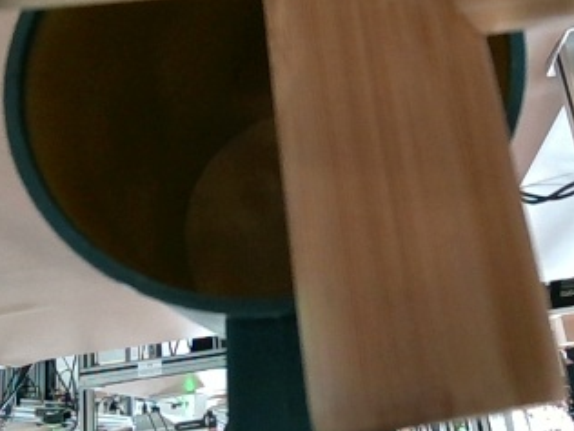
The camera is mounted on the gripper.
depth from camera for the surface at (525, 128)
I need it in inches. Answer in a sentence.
Measured from the camera, the surface at (525, 128) is 29.3 in away.

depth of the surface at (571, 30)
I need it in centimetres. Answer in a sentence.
From the viewpoint of this photo, the surface at (571, 30) is 54.3 cm away.

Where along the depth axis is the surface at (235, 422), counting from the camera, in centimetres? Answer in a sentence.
The range from the camera to the surface at (235, 422) is 11.7 cm.

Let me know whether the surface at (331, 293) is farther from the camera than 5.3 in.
no

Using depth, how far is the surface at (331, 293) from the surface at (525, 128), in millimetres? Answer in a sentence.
The distance separating the surface at (331, 293) and the surface at (525, 128) is roughly 733 mm.

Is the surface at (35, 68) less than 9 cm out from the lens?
no

